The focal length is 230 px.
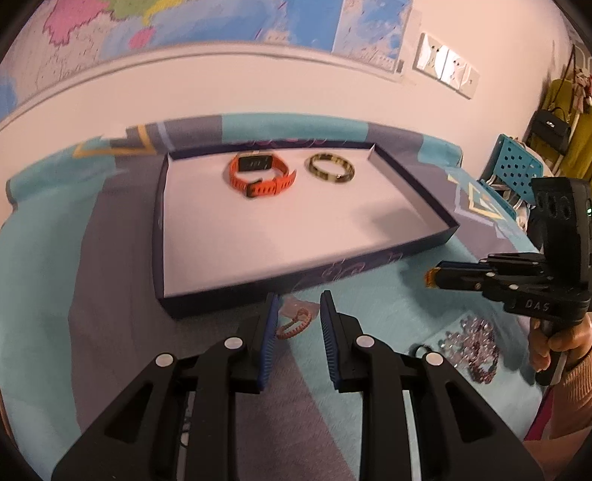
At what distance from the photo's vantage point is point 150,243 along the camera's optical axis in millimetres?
172

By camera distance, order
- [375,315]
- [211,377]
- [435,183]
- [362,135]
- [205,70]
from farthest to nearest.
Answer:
[362,135] → [435,183] → [205,70] → [375,315] → [211,377]

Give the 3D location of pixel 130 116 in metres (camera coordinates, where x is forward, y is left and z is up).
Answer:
(0.227, 0.235, 0.175)

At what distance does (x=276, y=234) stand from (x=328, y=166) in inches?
5.87

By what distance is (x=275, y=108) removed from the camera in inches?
12.26

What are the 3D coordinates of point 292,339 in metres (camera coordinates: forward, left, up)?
(0.144, 0.002, -0.066)

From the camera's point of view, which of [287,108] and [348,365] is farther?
[287,108]

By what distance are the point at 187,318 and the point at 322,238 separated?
0.133 metres

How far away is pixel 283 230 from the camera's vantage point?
207 mm

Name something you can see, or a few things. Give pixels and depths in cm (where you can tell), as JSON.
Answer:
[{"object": "pink braided bracelet", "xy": [295, 324]}, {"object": "crystal bead bracelet", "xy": [474, 344]}, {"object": "blue perforated chair", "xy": [516, 166]}, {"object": "tortoiseshell bangle", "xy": [331, 171]}, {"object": "dark blue tray", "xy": [173, 230], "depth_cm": 18.5}, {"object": "orange watch", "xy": [261, 176]}]

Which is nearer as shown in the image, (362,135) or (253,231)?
(253,231)

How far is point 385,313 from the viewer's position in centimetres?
16.7

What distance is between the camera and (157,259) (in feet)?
0.438

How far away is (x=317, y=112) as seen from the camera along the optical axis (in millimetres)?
338

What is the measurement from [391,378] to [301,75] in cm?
36.9

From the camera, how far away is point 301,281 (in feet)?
0.515

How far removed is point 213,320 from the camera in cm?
14.2

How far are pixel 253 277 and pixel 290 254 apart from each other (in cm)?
3.8
